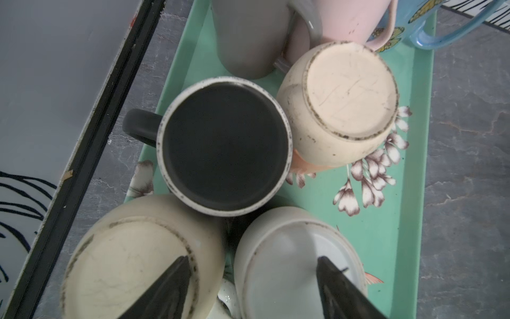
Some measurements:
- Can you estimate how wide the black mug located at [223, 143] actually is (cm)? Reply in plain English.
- In reality, the black mug located at [223, 143] is 7.9 cm wide.
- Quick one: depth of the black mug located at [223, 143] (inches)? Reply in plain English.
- The camera is separated from the black mug located at [223, 143] by 4.2 in.
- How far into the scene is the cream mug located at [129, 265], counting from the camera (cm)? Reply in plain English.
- From the lens, the cream mug located at [129, 265] is about 8.9 cm away.
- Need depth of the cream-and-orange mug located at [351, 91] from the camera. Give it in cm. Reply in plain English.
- The cream-and-orange mug located at [351, 91] sits 12.1 cm from the camera.
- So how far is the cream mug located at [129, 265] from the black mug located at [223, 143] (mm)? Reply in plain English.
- The cream mug located at [129, 265] and the black mug located at [223, 143] sit about 75 mm from each other.
